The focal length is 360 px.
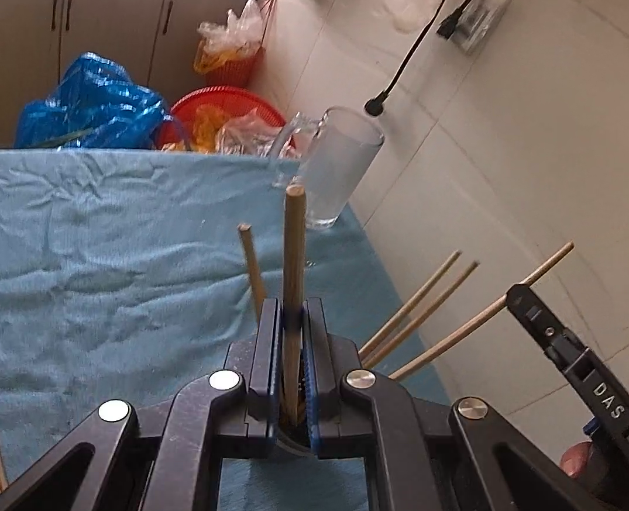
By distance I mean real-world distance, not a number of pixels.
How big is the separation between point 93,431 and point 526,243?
1.661 feet

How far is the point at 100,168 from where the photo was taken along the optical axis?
391 mm

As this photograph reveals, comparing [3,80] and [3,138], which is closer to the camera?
[3,80]

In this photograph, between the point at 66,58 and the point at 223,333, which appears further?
the point at 66,58

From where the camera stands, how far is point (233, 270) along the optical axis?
393 millimetres

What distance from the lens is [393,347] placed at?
0.818ft

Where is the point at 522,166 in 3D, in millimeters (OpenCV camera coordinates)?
(287, -113, 423)

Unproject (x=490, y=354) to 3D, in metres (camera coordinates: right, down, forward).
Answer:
(0.270, 0.156, 0.493)

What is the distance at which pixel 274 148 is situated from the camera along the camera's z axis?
0.427m

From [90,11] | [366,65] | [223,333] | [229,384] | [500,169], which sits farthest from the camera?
[90,11]

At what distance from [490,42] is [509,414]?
1.837 ft

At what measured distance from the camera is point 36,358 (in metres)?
0.239

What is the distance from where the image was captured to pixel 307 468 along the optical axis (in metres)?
0.293

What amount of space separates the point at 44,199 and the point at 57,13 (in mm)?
995

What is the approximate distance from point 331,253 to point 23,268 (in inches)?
14.63

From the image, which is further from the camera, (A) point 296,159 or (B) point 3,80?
(B) point 3,80

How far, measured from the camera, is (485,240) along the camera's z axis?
491 millimetres

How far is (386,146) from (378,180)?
6.9cm

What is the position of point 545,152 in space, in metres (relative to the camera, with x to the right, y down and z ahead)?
(0.308, -0.126, 0.389)

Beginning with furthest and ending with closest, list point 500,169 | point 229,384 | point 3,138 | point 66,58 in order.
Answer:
1. point 3,138
2. point 66,58
3. point 500,169
4. point 229,384

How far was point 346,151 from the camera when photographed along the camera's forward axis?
0.401 m

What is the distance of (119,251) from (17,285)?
0.120 m

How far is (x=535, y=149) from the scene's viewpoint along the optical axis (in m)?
0.402
